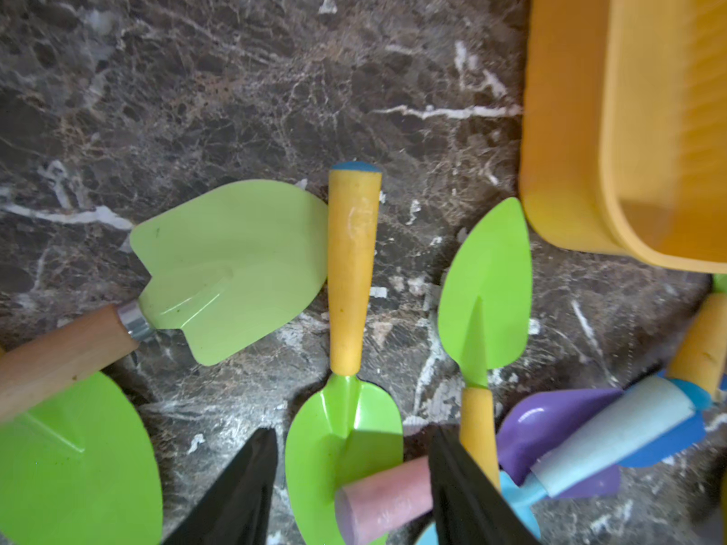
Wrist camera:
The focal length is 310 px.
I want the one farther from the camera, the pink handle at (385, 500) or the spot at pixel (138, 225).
The pink handle at (385, 500)

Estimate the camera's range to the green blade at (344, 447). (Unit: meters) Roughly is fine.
0.18 m

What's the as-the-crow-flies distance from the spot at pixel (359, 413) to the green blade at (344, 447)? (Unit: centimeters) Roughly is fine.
2 cm

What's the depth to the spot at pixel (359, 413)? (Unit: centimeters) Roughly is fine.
18 cm

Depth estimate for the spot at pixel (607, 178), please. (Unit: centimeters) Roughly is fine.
14 cm

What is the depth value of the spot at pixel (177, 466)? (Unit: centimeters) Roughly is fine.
16 cm

